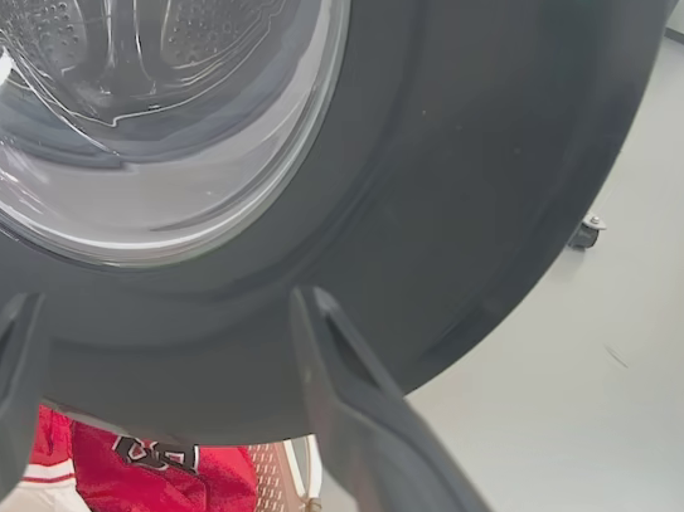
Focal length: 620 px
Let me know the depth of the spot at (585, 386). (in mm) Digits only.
881

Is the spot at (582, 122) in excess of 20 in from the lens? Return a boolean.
False

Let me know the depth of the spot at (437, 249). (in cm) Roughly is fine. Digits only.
24

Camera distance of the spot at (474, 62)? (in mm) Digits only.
212

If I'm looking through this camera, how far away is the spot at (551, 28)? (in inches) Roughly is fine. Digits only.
8

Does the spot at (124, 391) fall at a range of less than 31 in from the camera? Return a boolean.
True

